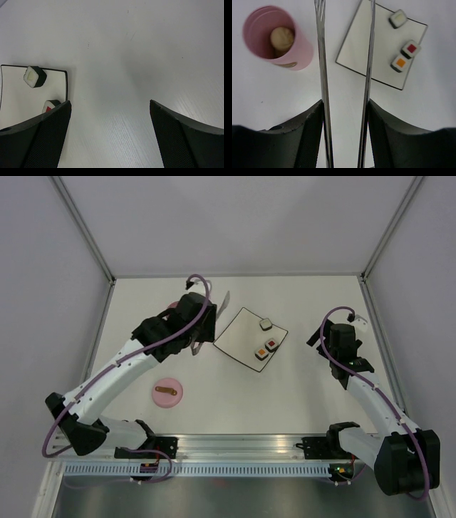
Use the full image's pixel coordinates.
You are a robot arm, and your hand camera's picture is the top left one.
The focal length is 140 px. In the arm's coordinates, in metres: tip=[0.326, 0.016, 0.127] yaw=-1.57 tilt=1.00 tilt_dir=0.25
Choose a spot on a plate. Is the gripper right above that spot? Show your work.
Plate: pixel (21, 91)
Going straight down, the gripper lands at: (132, 100)
Gap right in the picture ≈ -0.289 m
Gap up in the picture ≈ 0.023 m
Picture right, in the arm's axes = (cos(yaw), sin(yaw)) = (cos(-1.57), sin(-1.57)) = (0.001, -1.000)
Picture up, in the arm's axes = (-sin(yaw), cos(yaw)) = (1.000, 0.001)
Move = gap right * picture right + gap up * picture up = -0.289 * (0.001, -1.000) + 0.023 * (1.000, 0.001) = (0.023, 0.289) m
Goal = tip + move = (0.326, 0.016) + (0.023, 0.289) = (0.349, 0.305) m
Distance to move = sqrt(0.023^2 + 0.289^2) = 0.290 m
Lined up (within 0.02 m)? 0.290 >= 0.02, so no
